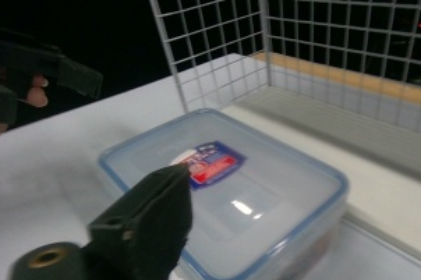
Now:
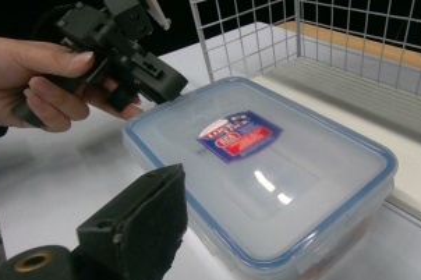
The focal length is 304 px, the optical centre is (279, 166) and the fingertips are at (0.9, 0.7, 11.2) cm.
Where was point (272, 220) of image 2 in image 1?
[234, 241]
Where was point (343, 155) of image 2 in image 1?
[302, 178]
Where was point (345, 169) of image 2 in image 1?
[303, 190]
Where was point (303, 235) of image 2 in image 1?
[262, 253]
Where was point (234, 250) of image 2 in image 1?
[198, 271]
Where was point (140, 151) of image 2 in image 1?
[112, 181]
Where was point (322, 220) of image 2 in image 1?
[280, 239]
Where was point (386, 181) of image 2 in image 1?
[340, 201]
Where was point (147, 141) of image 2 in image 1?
[119, 172]
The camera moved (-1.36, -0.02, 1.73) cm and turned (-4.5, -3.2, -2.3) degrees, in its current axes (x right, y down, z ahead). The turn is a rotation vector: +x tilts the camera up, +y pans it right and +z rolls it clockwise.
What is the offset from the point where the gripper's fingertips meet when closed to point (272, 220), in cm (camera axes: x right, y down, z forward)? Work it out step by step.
Match in image 1: (234, 241)
Lens distortion: small
Without the rotation = (234, 241) rotated by (4.5, 3.2, 2.3) degrees = (249, 214)
Disparity in x = 249 - 272 = -23 px
Pixels from centre = 249 - 279 = -30 px
Depth = (focal length * move right - pixels from centre * move ahead) / disparity = (304 * (-1.36) - (-30) * 1.73) / (-23) = (-413.44 - (-51.9)) / (-23) = -361.54 / (-23) = 15.7 cm
Right of the camera = (x - centre x) * depth / focal length = (272 - 279) * 15.7 / 304 = -0.4 cm
Down from the camera = (y - centre y) * depth / focal length = (220 - 166) * 15.7 / 304 = 2.8 cm
From the fingertips = (right, down, depth) - fingertips = (-0.4, 2.8, 15.7) - (0.9, 0.7, 11.2) = (-1.3, 2.1, 4.5) cm
Is that point where the fingertips would close? no
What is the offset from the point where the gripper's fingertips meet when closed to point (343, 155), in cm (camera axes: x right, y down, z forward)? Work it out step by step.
Match in image 1: (302, 178)
Lens distortion: small
Without the rotation = (302, 178) rotated by (4.5, 3.2, 2.3) degrees = (319, 155)
Disparity in x = 319 - 343 = -24 px
Pixels from centre = 319 - 279 = 40 px
Depth = (focal length * move right - pixels from centre * move ahead) / disparity = (304 * (-1.36) - 40 * 1.73) / (-24) = (-413.44 - 69.2) / (-24) = -482.64 / (-24) = 20.1 cm
Right of the camera = (x - centre x) * depth / focal length = (343 - 279) * 20.1 / 304 = 4.2 cm
Down from the camera = (y - centre y) * depth / focal length = (155 - 166) * 20.1 / 304 = -0.7 cm
From the fingertips = (right, down, depth) - fingertips = (4.2, -0.7, 20.1) - (0.9, 0.7, 11.2) = (3.3, -1.4, 8.9) cm
Is that point where the fingertips would close? no
